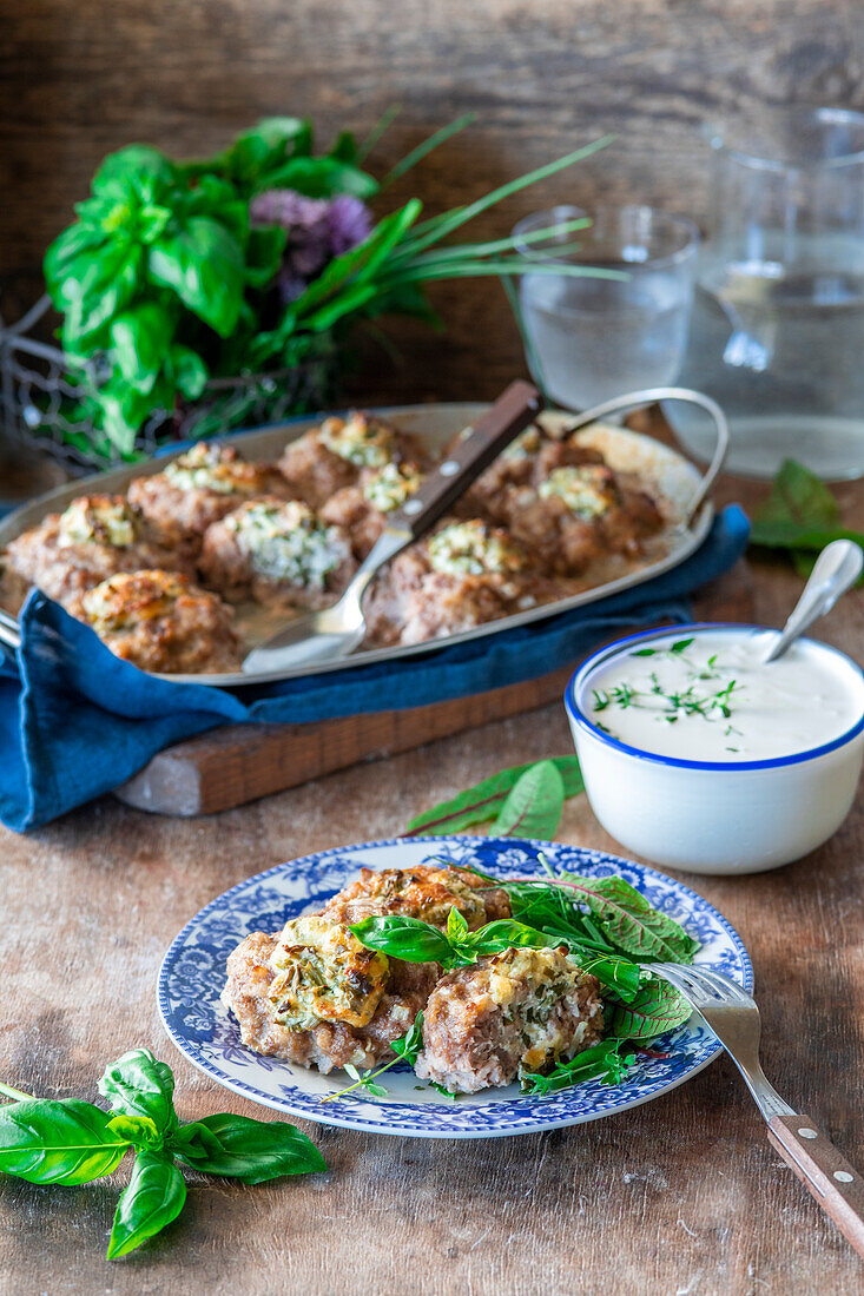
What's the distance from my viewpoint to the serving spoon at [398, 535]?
96.8 centimeters
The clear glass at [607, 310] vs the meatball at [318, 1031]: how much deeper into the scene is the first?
47.7 centimeters
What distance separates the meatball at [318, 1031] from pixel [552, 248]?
61.6 centimeters
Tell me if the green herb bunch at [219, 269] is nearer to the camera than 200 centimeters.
yes
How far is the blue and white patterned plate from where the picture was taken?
69.9 centimeters
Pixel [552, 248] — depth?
120.2 centimeters
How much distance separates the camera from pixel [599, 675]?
83.4 centimeters
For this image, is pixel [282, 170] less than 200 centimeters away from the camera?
yes
